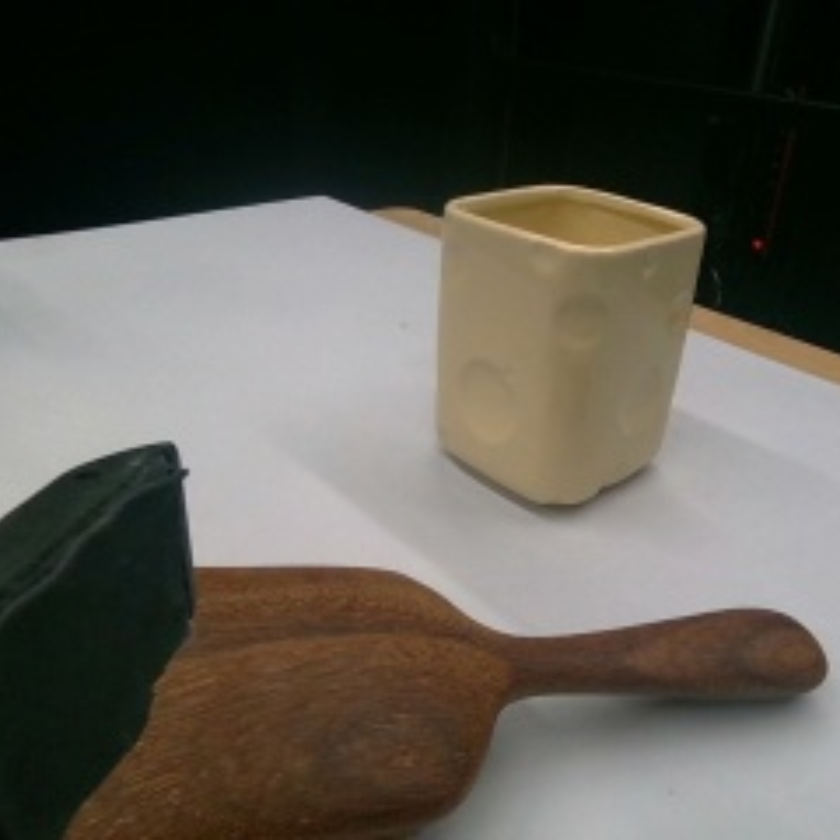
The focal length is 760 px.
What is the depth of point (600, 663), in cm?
20.3
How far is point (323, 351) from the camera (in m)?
0.43
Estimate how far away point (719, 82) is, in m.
1.50
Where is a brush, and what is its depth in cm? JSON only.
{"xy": [393, 691], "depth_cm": 17.5}
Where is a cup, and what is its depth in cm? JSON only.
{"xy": [568, 341], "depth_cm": 26.5}
